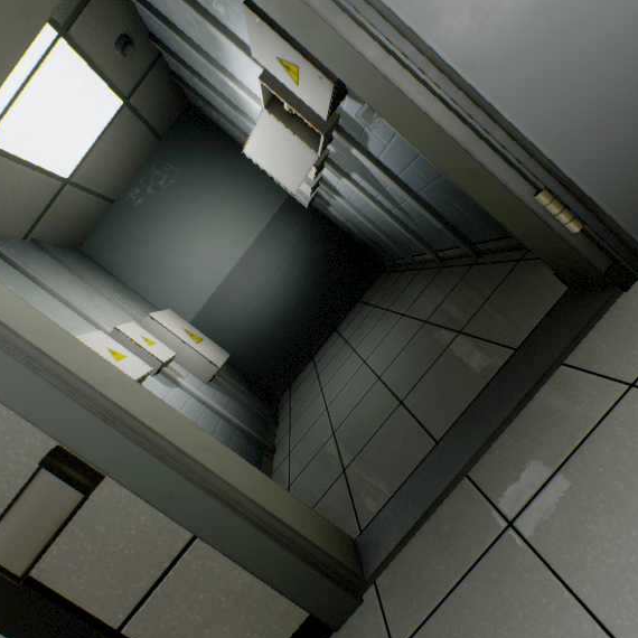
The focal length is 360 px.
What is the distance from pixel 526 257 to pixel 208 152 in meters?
4.11

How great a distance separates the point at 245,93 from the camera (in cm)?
278

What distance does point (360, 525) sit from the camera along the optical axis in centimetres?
155

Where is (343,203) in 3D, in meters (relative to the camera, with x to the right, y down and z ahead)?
(0.23, -1.14, 3.54)

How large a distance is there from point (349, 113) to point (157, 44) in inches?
95.3

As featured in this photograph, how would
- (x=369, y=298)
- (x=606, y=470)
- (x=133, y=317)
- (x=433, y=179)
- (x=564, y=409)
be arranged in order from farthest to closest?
(x=369, y=298), (x=133, y=317), (x=433, y=179), (x=564, y=409), (x=606, y=470)

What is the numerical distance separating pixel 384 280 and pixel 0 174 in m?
3.83

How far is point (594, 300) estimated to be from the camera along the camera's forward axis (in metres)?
1.27

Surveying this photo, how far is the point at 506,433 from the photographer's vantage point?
123 cm

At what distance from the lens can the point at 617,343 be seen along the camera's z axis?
1114 millimetres

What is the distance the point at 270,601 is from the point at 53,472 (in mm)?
856

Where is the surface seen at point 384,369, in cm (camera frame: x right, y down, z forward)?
(46, 36, 251)

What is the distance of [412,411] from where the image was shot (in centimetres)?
183

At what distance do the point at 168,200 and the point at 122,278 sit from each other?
1.19m

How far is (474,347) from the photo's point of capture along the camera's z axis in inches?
69.2

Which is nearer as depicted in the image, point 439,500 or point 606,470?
point 606,470

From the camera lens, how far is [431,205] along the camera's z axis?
2358 mm

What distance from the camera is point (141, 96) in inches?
145

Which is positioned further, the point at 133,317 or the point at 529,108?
the point at 133,317

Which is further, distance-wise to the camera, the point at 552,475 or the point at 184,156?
the point at 184,156

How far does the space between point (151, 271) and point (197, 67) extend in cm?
249

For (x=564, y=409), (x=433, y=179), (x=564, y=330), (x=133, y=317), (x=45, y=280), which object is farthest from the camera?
(x=133, y=317)

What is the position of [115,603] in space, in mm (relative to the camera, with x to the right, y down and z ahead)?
(-705, 988, 1221)
